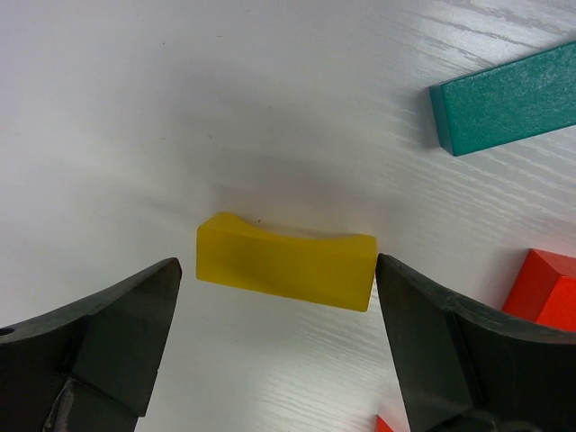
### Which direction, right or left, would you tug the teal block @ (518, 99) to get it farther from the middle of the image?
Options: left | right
right

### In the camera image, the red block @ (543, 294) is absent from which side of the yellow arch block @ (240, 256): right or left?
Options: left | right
left

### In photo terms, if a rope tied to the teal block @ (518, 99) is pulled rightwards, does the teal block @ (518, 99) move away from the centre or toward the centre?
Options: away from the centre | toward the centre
away from the centre

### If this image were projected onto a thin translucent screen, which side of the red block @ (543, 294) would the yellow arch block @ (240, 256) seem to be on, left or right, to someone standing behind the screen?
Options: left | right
right

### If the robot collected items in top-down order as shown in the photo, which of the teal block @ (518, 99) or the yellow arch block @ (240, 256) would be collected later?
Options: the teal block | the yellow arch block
the yellow arch block

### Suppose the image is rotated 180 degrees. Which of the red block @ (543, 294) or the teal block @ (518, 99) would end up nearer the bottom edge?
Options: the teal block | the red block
the teal block

